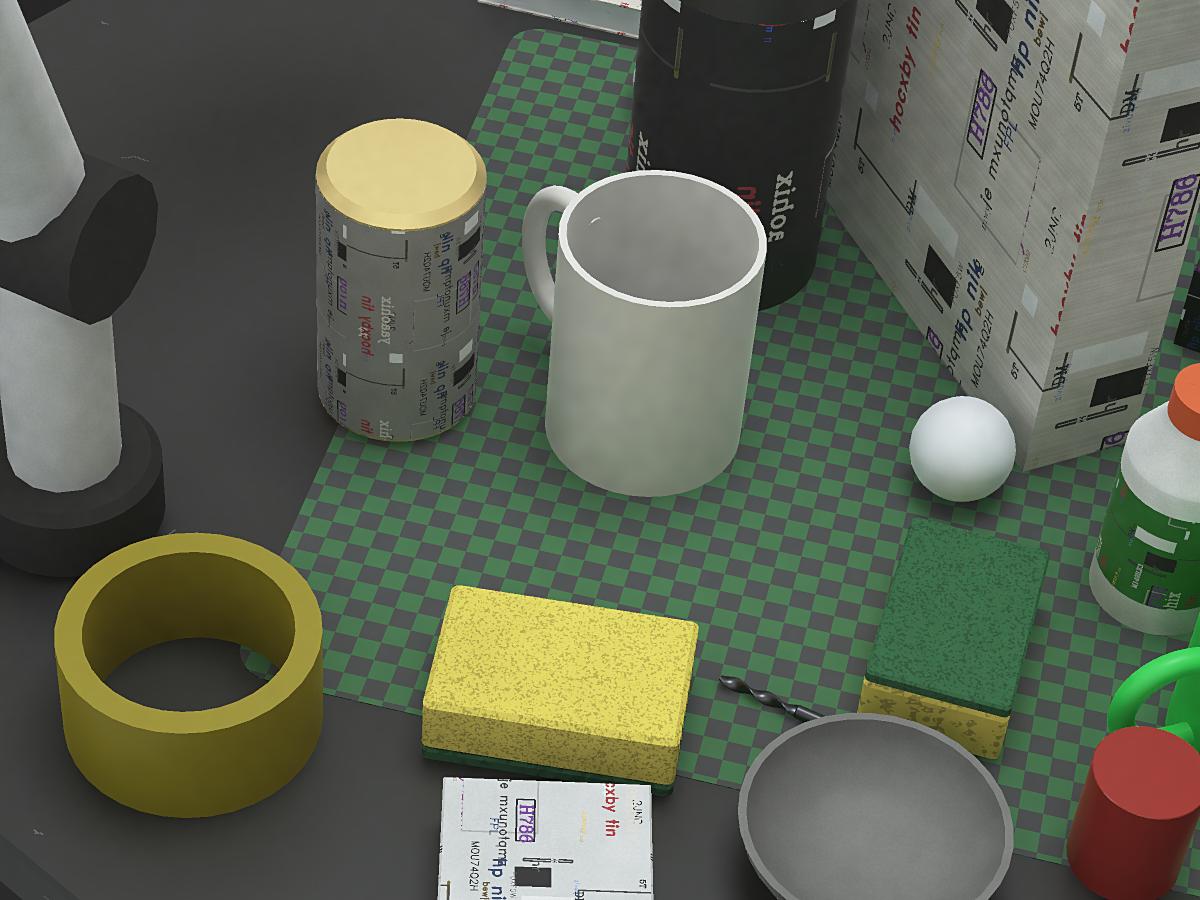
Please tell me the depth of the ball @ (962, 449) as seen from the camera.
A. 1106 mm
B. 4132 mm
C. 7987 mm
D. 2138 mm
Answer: A.
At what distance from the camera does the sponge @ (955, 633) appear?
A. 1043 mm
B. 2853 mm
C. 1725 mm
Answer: A.
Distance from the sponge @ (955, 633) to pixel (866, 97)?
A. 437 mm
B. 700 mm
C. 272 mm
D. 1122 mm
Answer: C.
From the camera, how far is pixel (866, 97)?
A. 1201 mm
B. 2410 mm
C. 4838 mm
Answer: A.
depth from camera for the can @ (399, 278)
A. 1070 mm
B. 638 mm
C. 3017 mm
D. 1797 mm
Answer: A.
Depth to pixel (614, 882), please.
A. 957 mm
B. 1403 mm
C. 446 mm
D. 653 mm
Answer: A.
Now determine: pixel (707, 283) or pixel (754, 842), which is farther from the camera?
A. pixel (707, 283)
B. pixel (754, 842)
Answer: A.
